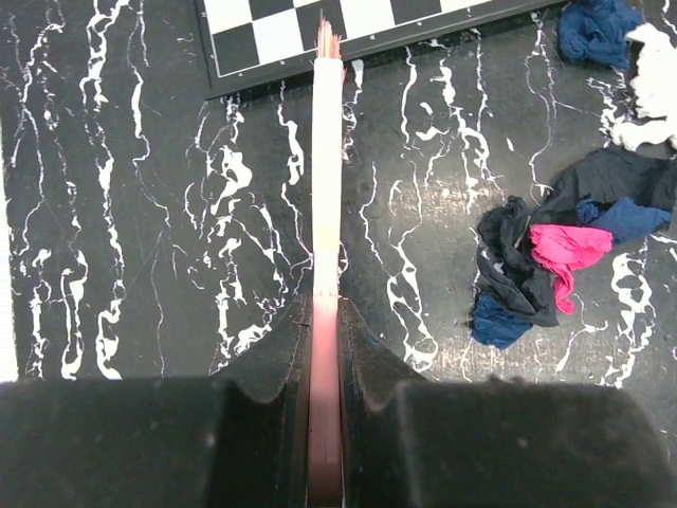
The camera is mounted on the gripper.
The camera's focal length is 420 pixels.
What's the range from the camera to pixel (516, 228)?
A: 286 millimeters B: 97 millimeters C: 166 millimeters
A
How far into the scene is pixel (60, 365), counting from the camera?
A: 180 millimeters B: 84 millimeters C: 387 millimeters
C
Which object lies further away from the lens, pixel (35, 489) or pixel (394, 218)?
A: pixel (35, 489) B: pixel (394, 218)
B
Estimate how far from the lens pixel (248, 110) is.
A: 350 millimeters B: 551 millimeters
A
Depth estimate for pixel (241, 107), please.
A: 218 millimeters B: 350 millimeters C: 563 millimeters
B
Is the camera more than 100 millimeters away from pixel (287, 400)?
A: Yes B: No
B
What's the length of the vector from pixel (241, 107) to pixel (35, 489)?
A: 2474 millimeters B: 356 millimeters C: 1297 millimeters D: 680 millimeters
B
